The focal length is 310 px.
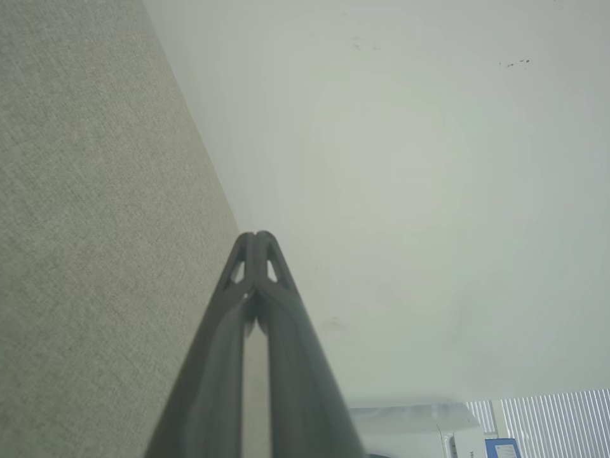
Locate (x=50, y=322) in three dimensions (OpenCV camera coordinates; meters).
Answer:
(-0.134, 0.050, 0.148)

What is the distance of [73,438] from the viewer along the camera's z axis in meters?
0.154

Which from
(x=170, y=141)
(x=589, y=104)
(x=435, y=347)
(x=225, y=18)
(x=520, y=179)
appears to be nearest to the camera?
(x=170, y=141)

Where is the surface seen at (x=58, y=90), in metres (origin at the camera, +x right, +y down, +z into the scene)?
(-0.150, -0.085, 0.168)

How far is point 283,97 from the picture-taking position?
560mm

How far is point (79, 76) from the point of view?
0.611ft

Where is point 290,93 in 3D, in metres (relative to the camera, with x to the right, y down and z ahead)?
(-0.026, -0.247, 0.555)

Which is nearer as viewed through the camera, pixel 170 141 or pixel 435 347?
pixel 170 141

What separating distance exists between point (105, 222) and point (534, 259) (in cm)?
90.1

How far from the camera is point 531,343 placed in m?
0.963

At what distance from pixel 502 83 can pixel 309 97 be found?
333 millimetres

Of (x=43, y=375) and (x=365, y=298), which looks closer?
(x=43, y=375)

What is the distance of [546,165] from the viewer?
0.645 metres

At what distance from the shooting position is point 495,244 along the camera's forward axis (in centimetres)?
76.1

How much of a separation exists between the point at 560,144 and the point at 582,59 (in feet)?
0.496

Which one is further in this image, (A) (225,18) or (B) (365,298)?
(B) (365,298)

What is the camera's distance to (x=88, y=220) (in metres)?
0.178

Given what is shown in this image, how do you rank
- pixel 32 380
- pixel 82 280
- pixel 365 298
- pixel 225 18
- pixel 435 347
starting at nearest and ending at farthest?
pixel 32 380 → pixel 82 280 → pixel 225 18 → pixel 365 298 → pixel 435 347

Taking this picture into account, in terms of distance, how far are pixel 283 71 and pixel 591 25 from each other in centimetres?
49.8

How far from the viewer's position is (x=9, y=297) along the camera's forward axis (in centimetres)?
12.9

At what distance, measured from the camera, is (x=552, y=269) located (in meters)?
0.803

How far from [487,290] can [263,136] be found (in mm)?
691

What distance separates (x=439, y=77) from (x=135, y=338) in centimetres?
59.4
